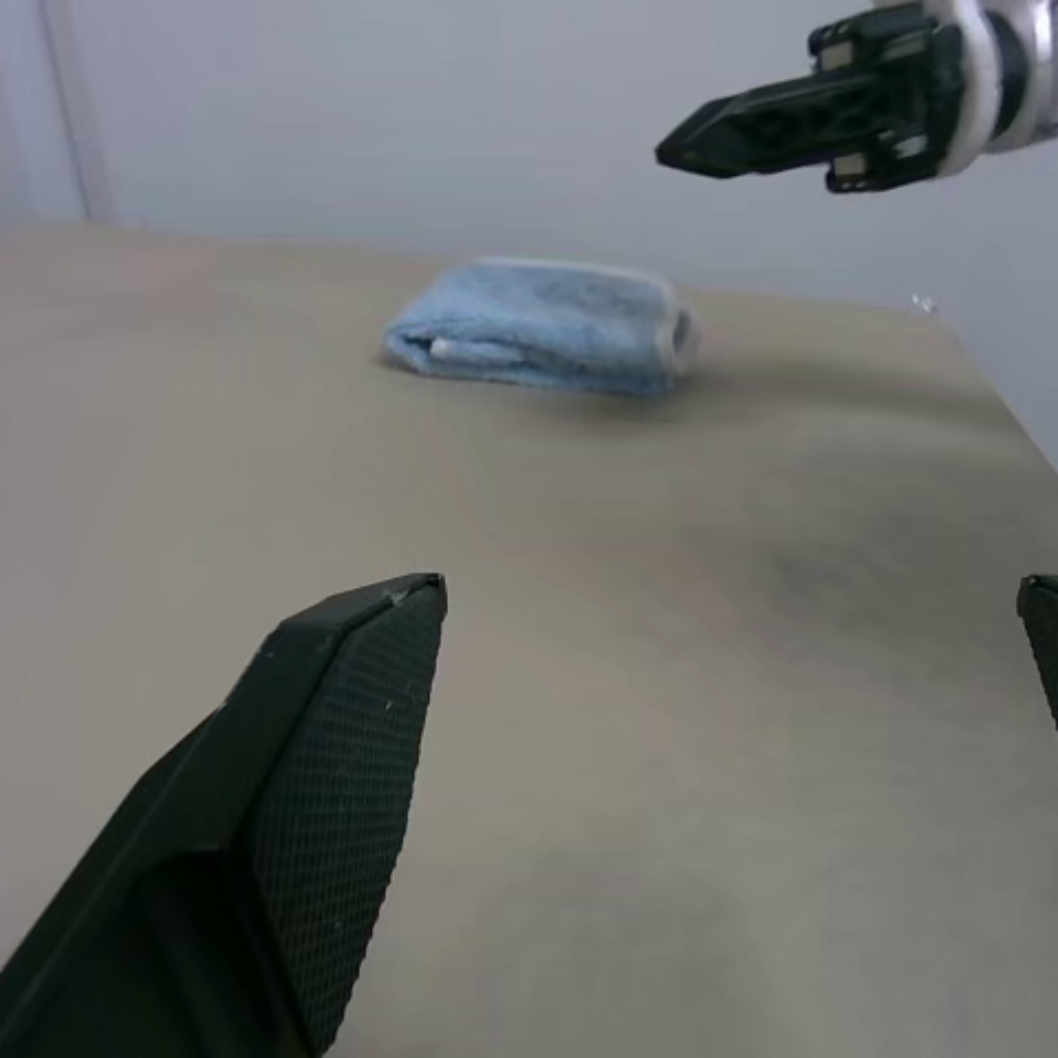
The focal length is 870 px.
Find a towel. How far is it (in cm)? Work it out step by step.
Location: (536, 329)
Endpoints: (403, 308), (694, 340)
Span in the image = √((694 - 403)² + (340 - 308)²) = 293 px
Actual span ≈ 15.6 cm
Distance from the camera = focal length · actual span / span in the image = 870 · 15.6 / 293 = 46.3 cm
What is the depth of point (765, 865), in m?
0.20
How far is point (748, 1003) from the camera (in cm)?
17.1
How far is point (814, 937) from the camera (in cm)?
18.6
